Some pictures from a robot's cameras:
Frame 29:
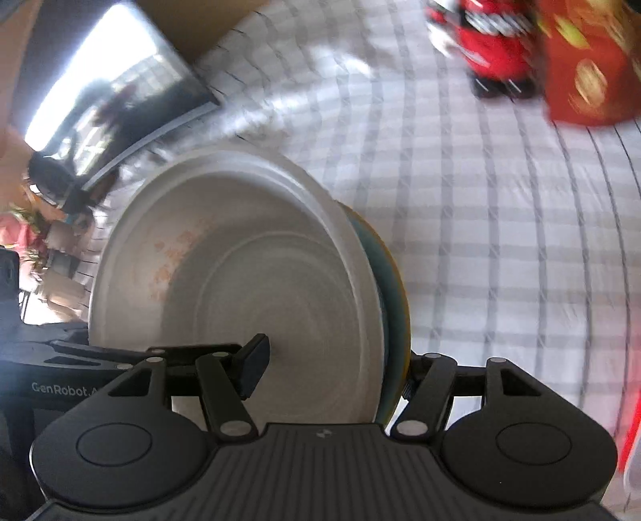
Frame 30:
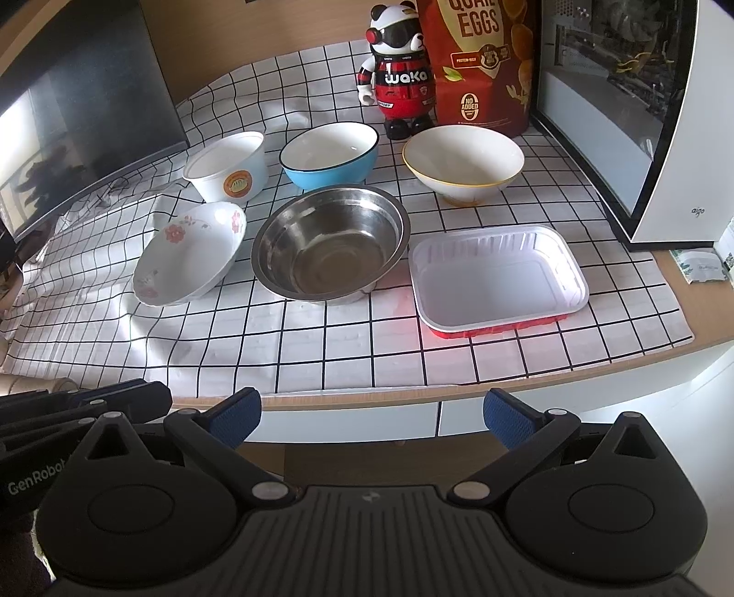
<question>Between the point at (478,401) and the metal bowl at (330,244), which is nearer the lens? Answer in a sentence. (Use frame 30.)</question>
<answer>I'd say the point at (478,401).</answer>
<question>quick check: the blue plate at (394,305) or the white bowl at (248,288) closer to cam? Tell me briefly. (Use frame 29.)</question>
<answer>The blue plate.</answer>
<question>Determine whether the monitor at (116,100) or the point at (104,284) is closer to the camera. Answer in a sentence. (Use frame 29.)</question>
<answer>The point at (104,284) sits closer.</answer>
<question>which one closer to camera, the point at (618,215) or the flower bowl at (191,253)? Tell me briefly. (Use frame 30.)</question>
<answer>the point at (618,215)</answer>
